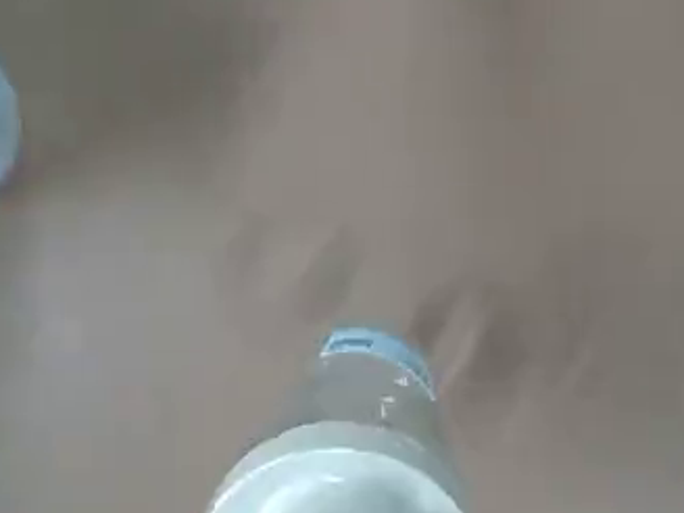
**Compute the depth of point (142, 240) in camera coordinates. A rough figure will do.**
~44 cm

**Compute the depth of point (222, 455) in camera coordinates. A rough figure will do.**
~44 cm

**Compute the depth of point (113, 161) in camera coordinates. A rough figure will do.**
~45 cm

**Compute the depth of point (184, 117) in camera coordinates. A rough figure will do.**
~44 cm

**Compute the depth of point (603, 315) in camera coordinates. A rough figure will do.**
~43 cm

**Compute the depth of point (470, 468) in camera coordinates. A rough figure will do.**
~43 cm

